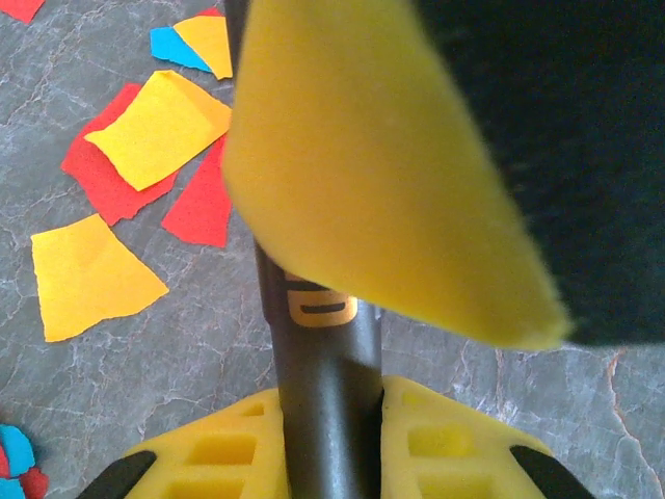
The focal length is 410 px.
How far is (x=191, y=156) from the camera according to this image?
0.687ft

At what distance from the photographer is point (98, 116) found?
0.208 metres

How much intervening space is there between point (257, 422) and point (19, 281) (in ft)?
0.559

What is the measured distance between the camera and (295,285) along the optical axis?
2.50 inches

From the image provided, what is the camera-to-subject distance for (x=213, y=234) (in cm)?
20.0

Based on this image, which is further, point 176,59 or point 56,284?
point 176,59

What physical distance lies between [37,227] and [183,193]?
0.223ft

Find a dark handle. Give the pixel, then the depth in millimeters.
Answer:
(322,395), 67 millimeters

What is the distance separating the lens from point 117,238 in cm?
19.3

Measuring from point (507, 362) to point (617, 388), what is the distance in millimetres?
59

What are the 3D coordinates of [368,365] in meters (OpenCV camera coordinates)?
(0.007, 0.020, 0.070)

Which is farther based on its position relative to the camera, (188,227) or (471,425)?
(188,227)

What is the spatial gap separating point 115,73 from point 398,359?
8.26 inches

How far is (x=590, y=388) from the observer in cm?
20.1

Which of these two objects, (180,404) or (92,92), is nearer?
(180,404)

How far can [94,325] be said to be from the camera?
18.2 cm

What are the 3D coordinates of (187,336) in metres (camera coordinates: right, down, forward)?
(-0.064, 0.039, 0.185)

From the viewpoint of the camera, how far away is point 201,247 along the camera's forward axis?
197mm
